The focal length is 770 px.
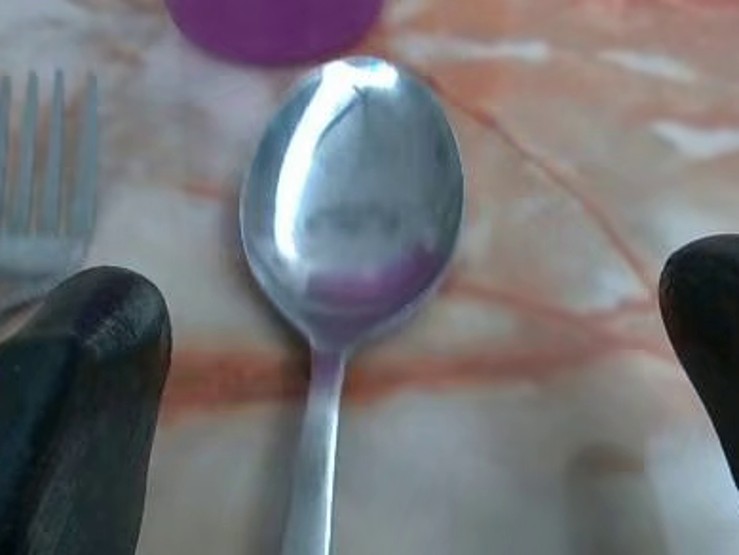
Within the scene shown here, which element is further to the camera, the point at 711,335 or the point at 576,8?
the point at 576,8

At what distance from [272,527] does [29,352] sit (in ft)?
0.168

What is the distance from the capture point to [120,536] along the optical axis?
3.05 inches

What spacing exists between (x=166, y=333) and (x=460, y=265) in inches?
2.44

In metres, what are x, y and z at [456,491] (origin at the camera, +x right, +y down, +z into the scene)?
(0.013, 0.031, 0.112)

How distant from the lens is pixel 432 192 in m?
0.139

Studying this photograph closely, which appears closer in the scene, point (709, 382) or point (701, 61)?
point (709, 382)

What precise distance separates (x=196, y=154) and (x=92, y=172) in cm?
2.2

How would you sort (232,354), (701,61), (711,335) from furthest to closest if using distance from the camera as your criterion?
(701,61)
(232,354)
(711,335)

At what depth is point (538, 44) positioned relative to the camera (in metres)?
0.189

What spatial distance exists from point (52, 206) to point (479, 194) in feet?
0.277

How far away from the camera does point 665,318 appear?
0.116m

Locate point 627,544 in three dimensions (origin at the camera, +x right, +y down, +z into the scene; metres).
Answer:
(0.036, 0.037, 0.107)

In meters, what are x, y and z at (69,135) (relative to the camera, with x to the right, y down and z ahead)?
(-0.066, -0.031, 0.166)

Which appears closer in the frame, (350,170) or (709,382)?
(709,382)

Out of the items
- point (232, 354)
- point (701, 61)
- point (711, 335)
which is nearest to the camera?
point (711, 335)

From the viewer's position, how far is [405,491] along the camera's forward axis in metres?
0.112

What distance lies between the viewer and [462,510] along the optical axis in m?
0.110

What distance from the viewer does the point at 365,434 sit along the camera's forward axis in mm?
118

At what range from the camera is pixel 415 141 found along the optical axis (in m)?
0.142

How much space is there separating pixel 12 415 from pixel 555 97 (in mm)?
143

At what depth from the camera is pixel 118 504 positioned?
0.250 feet

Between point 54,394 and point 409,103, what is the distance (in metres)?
0.096
